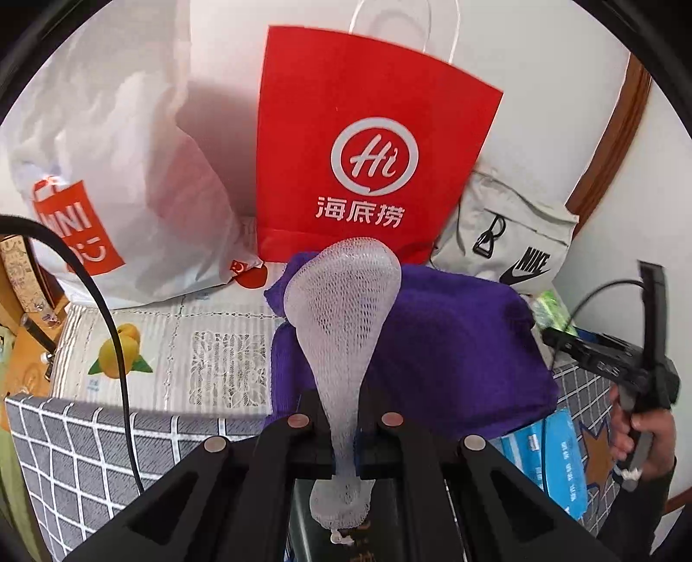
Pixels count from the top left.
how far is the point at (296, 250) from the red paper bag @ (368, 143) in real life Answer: about 153 mm
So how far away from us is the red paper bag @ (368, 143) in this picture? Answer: about 212 mm
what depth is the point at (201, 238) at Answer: about 223 mm
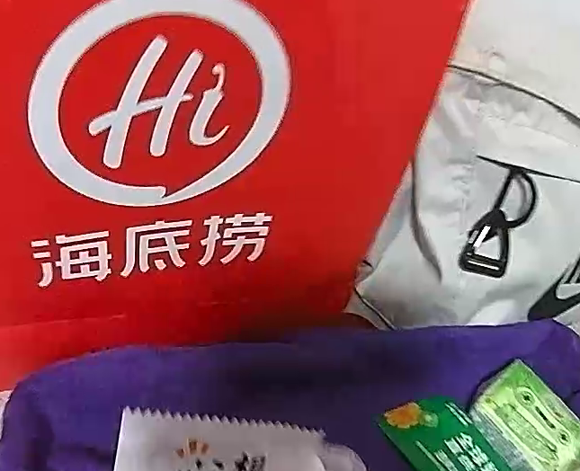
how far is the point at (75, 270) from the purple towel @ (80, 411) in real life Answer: about 65 mm
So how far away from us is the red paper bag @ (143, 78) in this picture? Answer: about 164 mm
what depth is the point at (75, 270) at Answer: about 206 mm
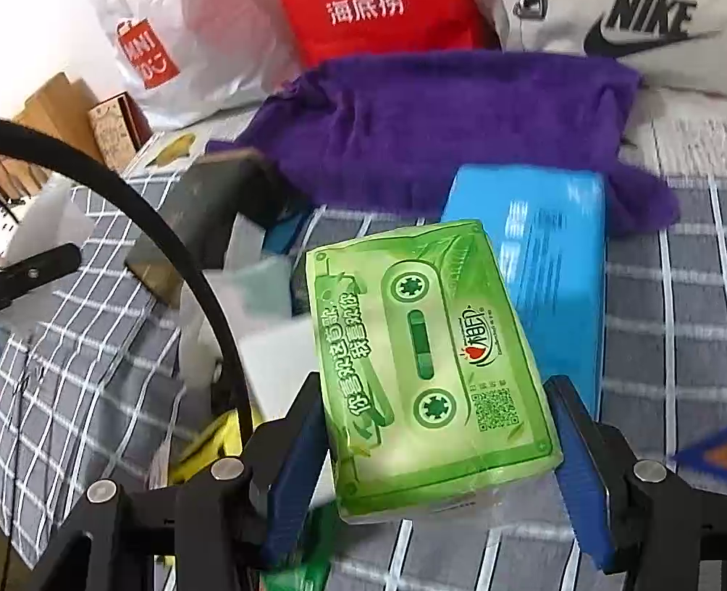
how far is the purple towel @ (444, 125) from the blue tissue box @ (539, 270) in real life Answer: about 233 mm
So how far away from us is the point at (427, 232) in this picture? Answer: about 122 mm
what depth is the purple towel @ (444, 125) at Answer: about 375 mm
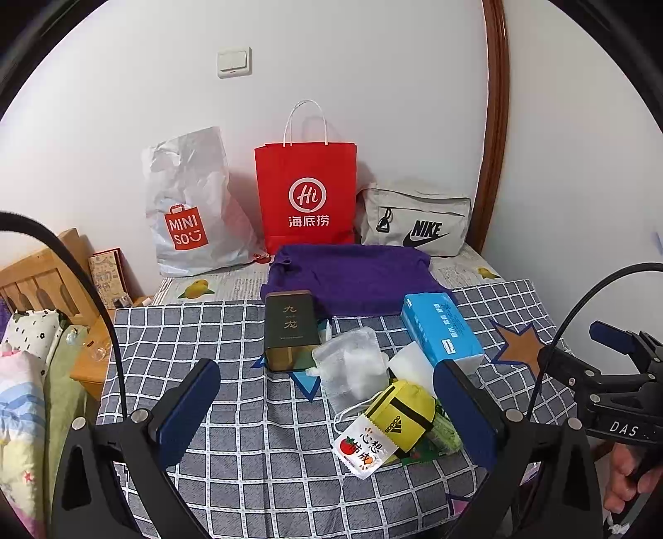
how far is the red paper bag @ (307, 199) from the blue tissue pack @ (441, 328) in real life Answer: about 398 mm
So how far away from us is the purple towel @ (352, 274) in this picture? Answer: about 569 mm
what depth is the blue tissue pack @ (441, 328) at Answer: about 362 mm
